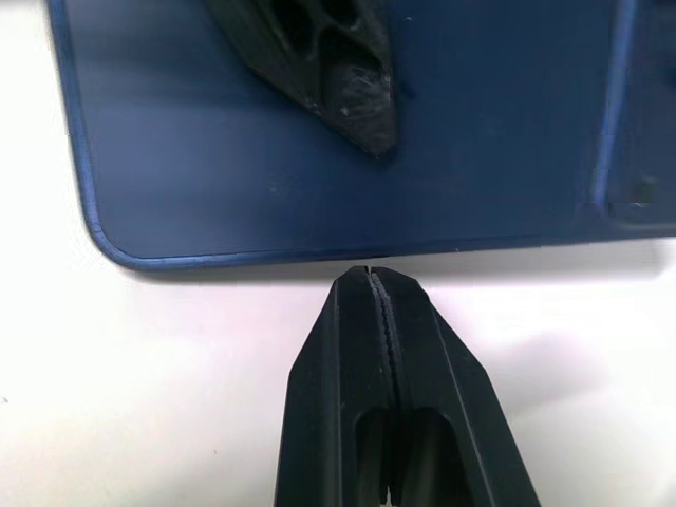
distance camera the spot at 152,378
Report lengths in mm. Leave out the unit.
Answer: 99
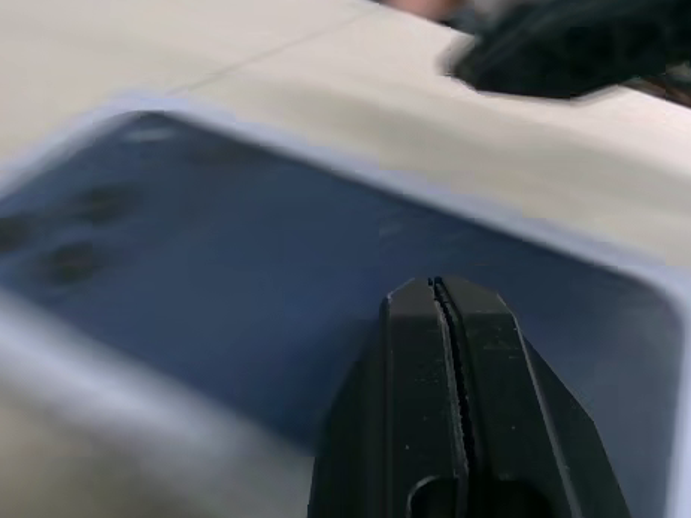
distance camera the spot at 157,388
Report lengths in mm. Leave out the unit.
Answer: 111
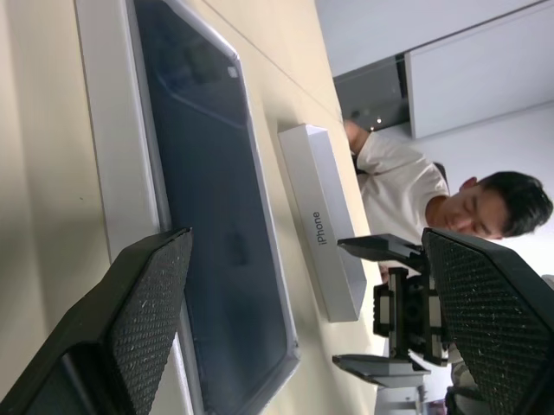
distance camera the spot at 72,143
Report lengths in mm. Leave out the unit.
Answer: 108
